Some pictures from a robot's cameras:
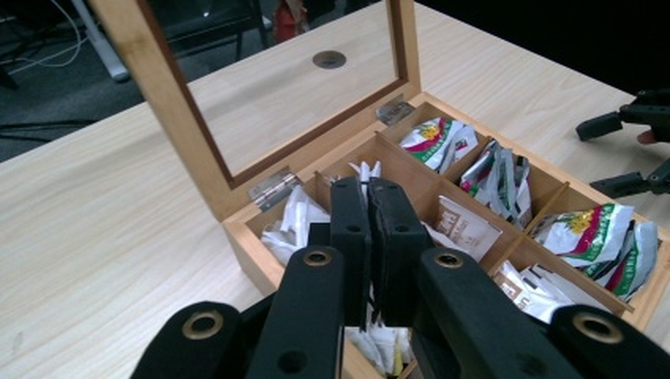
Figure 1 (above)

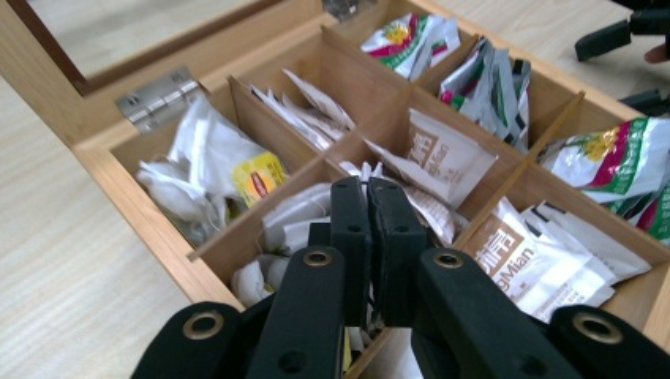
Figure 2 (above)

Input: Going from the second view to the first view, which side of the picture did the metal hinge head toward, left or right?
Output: Right.
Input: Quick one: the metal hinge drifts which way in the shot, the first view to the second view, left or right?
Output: Left.
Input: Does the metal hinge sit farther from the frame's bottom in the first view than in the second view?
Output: No.
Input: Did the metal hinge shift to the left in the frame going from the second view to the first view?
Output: No.
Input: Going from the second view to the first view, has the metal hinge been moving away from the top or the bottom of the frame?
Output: The top.
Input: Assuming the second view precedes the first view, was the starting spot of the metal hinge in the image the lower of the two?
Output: No.
